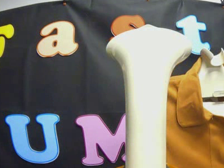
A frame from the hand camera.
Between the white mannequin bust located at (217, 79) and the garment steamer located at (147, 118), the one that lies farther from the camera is the white mannequin bust.
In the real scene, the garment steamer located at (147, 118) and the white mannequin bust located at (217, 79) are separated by 0.331 meters, point to point.
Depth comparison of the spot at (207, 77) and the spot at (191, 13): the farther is the spot at (191, 13).
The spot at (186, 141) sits 0.337 meters from the camera.
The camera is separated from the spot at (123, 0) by 1.017 meters.
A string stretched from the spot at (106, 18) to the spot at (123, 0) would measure 0.187 meters.
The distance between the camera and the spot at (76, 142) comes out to 0.859 meters.
